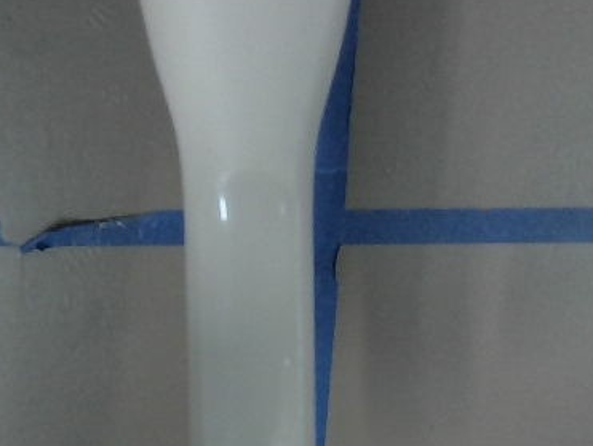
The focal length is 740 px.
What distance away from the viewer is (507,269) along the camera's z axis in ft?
0.676

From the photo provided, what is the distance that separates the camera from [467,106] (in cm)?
18.8

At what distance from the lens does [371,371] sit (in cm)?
21.3

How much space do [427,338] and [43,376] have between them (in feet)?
0.356

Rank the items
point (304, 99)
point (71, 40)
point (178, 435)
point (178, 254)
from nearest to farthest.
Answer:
point (304, 99), point (71, 40), point (178, 254), point (178, 435)

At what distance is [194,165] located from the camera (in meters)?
0.130

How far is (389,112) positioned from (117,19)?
2.68 inches

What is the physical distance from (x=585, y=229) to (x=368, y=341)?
64mm

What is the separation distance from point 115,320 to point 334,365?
2.48 inches

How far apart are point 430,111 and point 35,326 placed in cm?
11.7

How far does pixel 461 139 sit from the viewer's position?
0.626 feet

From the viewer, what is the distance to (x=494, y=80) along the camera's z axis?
0.612 ft

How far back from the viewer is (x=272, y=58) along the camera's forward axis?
0.406 ft

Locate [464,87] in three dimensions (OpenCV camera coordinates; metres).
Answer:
(0.040, -0.032, 0.186)

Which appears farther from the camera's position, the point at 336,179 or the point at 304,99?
the point at 336,179

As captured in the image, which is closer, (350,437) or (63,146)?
(63,146)

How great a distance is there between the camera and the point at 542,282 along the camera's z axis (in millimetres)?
209

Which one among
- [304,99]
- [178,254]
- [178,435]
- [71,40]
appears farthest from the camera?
[178,435]

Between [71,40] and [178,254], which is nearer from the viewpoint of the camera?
[71,40]

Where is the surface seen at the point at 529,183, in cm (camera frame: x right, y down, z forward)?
(5.9, -1.0, 19.8)

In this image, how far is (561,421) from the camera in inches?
8.94

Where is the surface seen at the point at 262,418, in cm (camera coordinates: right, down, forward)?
(-0.6, 3.4, 12.9)
